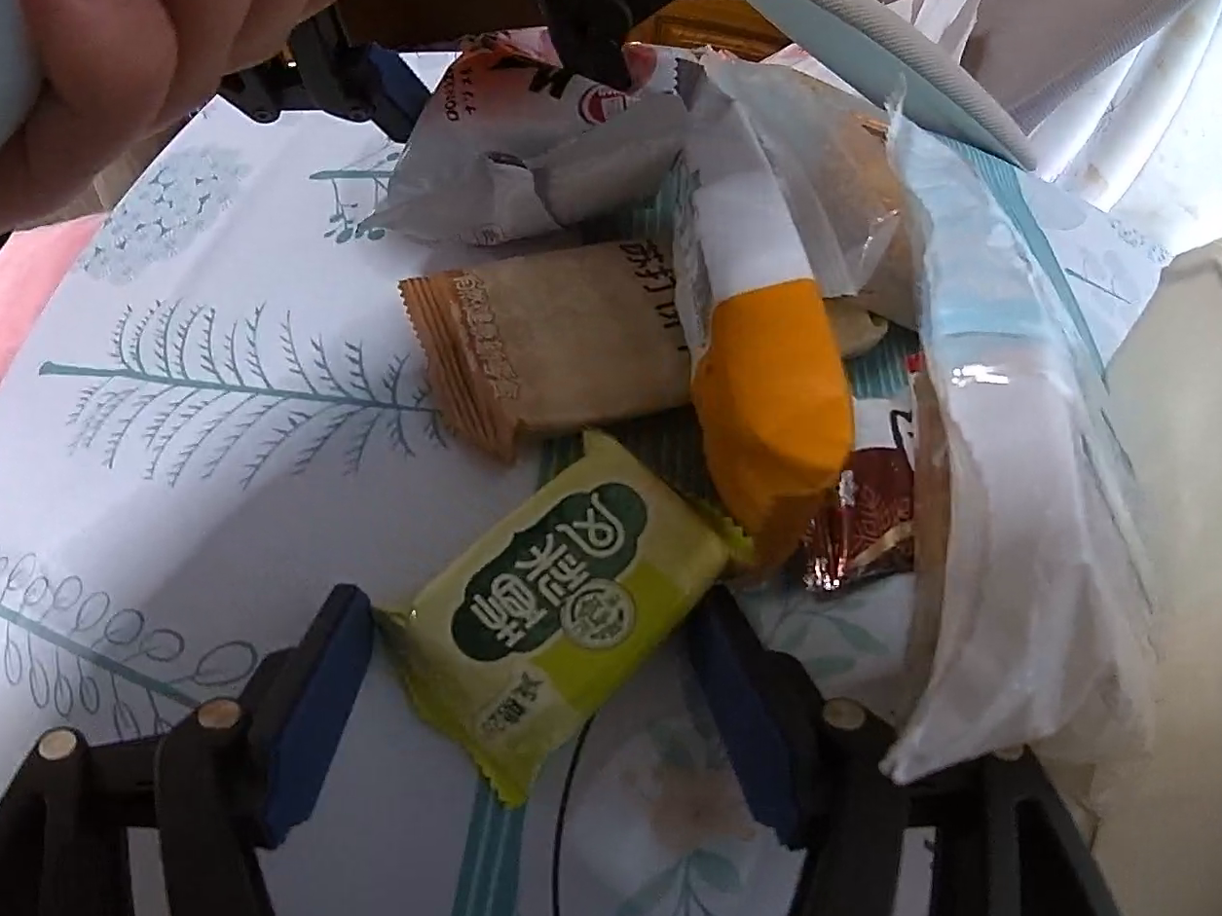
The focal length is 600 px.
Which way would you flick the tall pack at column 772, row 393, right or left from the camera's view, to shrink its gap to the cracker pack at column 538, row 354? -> left
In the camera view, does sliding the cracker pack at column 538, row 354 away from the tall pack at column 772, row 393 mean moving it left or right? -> left
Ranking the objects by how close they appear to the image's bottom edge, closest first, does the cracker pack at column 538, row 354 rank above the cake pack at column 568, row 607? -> no
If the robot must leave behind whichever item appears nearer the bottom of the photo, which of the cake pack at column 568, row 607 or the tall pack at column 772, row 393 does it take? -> the tall pack
